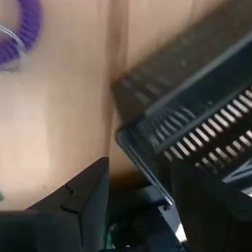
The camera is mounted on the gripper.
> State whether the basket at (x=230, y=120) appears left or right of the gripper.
Right.
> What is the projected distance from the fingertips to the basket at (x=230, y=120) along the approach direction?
3.0 inches.
